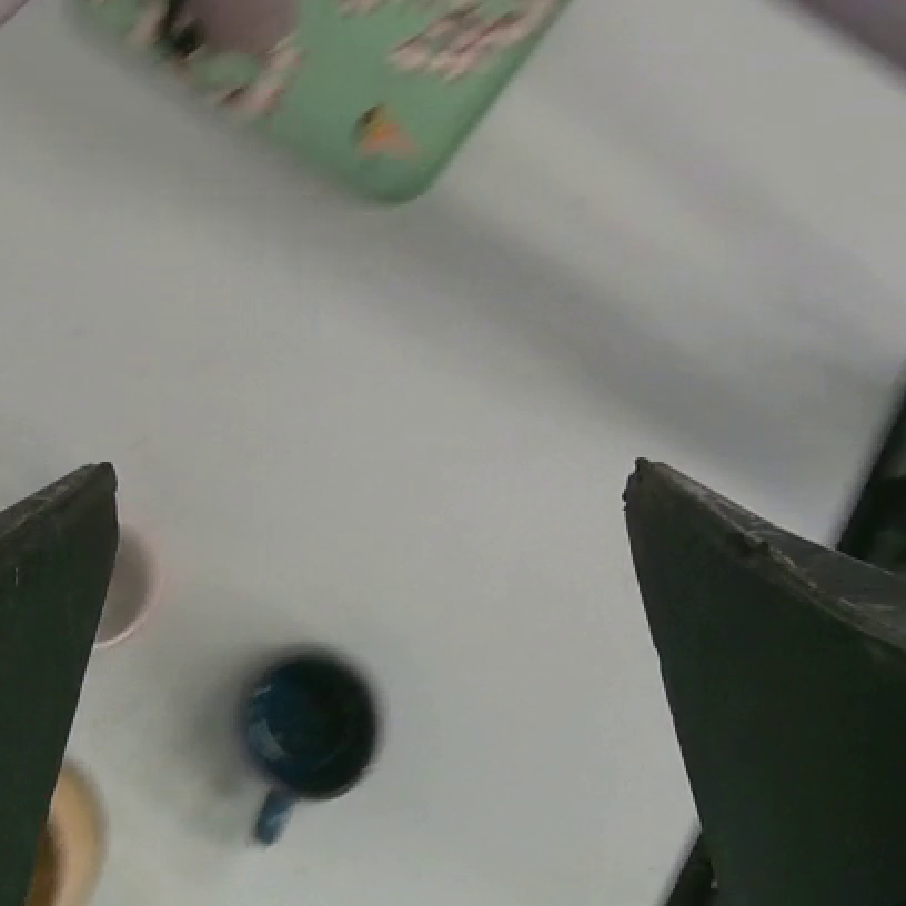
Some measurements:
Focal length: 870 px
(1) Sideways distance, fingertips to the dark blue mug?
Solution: 1.5 inches left
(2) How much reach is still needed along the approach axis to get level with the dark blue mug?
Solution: 3.8 inches
